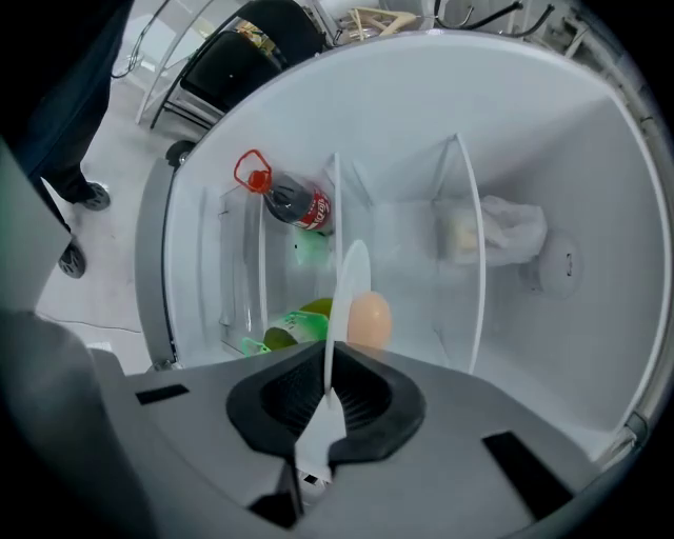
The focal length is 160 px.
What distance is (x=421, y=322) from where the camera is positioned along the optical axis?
440 mm

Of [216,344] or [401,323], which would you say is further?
[401,323]

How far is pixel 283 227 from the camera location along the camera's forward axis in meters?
0.54

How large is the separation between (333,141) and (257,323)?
1.197ft

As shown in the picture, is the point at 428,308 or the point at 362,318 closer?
the point at 362,318

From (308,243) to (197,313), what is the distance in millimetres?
321

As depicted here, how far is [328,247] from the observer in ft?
1.68

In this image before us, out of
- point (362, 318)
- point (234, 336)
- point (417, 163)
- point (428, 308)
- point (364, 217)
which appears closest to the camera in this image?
point (362, 318)

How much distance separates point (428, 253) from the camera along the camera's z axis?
43.6cm

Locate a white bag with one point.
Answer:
(495, 227)

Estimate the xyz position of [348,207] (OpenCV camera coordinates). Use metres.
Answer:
(0.038, -0.195, 0.506)

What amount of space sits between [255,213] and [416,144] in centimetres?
32.5

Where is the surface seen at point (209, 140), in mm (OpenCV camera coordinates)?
(-211, -209, 178)

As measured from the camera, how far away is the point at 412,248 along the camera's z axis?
0.45 m

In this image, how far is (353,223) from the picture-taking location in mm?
515

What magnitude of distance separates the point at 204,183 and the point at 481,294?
558 mm

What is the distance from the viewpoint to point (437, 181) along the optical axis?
1.026ft

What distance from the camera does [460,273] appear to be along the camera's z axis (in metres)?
0.39

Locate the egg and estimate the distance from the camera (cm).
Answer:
(369,319), 13.3 cm

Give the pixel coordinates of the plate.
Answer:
(344, 290)
